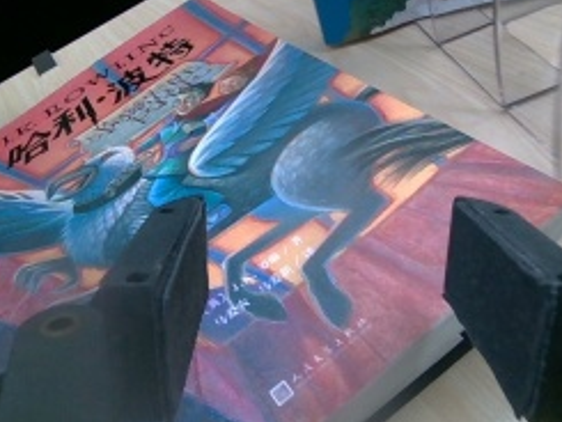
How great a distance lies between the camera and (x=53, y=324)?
67 mm

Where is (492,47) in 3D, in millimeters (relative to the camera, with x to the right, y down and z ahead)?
(132, -102, 308)

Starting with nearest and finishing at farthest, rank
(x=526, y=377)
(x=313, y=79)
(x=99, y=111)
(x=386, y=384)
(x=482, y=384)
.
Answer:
(x=526, y=377) < (x=386, y=384) < (x=482, y=384) < (x=313, y=79) < (x=99, y=111)

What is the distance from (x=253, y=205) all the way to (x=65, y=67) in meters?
0.390

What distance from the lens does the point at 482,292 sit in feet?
0.285

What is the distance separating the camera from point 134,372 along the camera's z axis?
0.073 metres

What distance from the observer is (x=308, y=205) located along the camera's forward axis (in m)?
0.168

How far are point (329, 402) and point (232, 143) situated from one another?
0.113 meters

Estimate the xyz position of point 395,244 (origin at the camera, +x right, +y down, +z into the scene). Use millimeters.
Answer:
(34, 10, 147)

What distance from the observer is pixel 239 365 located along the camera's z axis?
138 mm

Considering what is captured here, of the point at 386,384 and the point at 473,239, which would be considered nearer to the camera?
the point at 473,239

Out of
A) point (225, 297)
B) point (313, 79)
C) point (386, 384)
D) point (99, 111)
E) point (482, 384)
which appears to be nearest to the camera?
point (386, 384)

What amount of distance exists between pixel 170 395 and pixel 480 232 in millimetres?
58

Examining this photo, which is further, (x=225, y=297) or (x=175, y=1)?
(x=175, y=1)

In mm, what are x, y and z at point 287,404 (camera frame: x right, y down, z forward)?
(2, 49, 127)

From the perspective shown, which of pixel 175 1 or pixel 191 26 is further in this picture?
pixel 175 1

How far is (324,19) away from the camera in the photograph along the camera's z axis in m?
0.329

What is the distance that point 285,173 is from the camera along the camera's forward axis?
0.181 metres

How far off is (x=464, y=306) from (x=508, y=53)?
256 mm

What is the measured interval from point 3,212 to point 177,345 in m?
0.183

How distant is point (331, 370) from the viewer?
0.129 m

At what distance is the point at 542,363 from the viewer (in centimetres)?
7.1

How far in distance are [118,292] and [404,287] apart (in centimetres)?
8.8
